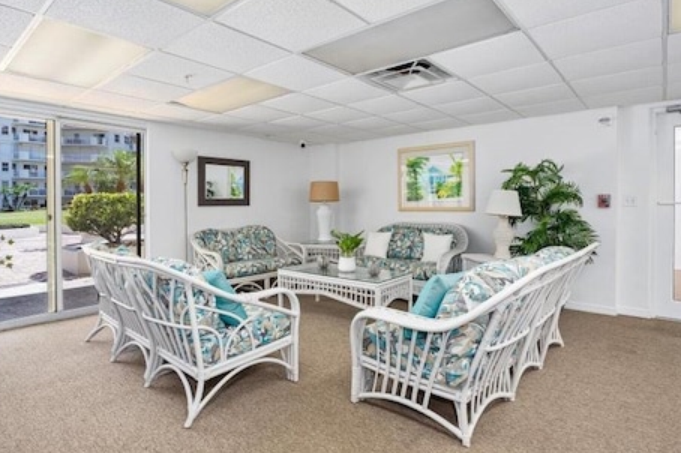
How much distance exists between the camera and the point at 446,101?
3.83 metres

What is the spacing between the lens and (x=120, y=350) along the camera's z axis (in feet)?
9.67

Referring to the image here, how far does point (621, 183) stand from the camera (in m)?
4.17

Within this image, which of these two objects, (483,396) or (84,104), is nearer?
(483,396)

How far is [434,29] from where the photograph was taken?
7.41ft

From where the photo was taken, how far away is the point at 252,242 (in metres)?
5.43

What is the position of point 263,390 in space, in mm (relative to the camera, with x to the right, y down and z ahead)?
(-490, 1030, 2491)

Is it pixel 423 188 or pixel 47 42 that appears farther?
pixel 423 188

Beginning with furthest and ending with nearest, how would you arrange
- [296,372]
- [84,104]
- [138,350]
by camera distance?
[84,104] > [138,350] > [296,372]

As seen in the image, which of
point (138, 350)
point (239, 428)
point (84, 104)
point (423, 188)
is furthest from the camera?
point (423, 188)

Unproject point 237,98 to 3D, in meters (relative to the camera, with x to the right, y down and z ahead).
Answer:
(-1.03, -1.29, 3.73)

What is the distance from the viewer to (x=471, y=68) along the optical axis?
289cm

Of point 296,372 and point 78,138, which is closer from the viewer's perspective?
point 296,372

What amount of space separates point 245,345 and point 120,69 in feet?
7.53

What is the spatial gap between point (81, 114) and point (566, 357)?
203 inches

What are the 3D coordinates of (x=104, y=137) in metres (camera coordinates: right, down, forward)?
(-2.91, -1.11, 4.62)

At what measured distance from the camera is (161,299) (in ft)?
7.00

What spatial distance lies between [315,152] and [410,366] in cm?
507

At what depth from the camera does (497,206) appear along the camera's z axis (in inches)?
164

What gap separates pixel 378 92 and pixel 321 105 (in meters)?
0.73

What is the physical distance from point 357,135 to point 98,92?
3393mm

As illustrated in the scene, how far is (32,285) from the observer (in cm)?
496

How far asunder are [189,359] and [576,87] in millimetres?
3779
